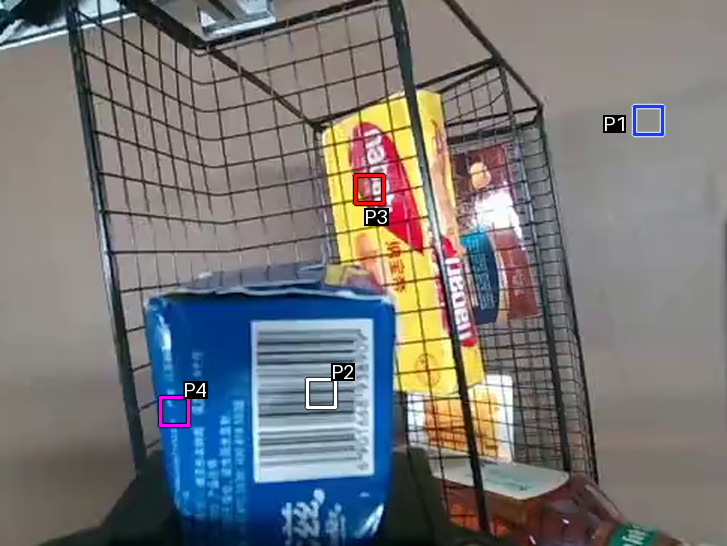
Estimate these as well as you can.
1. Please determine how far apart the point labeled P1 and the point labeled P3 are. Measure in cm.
30.9 centimetres
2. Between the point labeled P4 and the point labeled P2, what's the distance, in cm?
2.8 centimetres
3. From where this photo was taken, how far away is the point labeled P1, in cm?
55.5 centimetres
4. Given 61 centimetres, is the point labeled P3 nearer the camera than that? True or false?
true
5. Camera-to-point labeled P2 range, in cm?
10.9 centimetres
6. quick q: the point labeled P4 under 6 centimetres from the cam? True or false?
false
